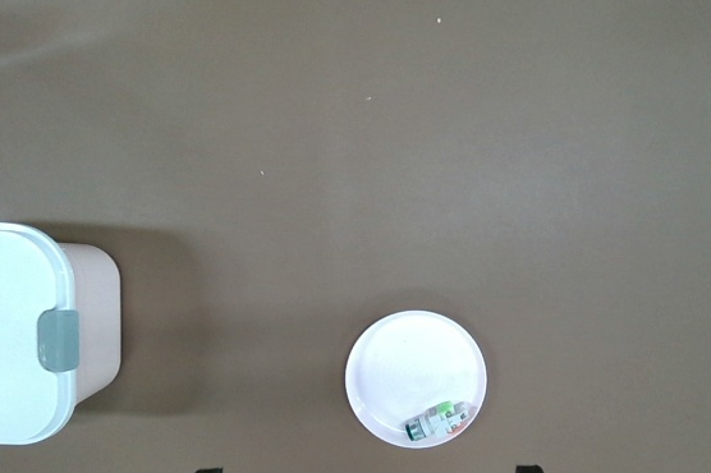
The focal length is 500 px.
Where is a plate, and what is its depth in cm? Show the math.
Pixel: (416, 361)
Endpoints: (345, 379), (486, 379)
Span in the image = 486 − 345 = 141 px
Actual span ≈ 18.5 cm
Depth = focal length × actual span / span in the image = 500 × 18.5 / 141 = 65.6 cm
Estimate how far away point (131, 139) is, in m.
0.64
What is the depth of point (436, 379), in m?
0.66
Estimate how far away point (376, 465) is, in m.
0.68
